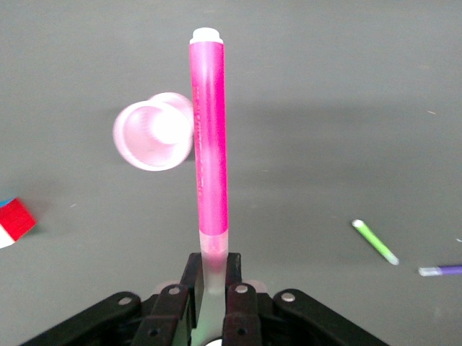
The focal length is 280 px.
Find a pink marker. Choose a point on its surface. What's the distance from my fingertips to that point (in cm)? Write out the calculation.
Where the fingertips would meet: at (215, 281), depth: about 16.4 cm
Pink marker: at (206, 45), depth: about 11.6 cm
Forward = object depth - fingertip depth = 11.6 - 16.4 = -4.8 cm
Right of the fingertips: about -0.1 cm
Down from the fingertips: about -11.7 cm
Straight-line distance = sqrt(forward^2 + right^2 + down^2) = sqrt((-4.8)^2 + (-0.1)^2 + (-11.7)^2) = 12.6 cm
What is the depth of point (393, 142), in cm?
45.1
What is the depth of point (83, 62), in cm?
40.1
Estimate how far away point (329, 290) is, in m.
0.585
